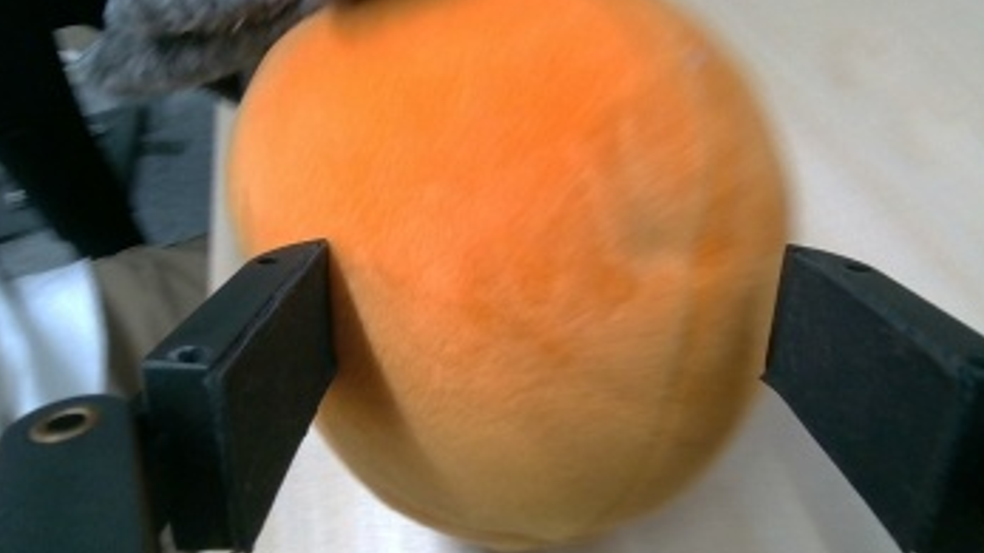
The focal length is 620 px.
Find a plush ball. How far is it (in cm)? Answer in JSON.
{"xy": [500, 131], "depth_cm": 10.2}
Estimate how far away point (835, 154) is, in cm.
20.4
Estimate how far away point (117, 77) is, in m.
0.158
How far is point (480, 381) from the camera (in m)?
0.085
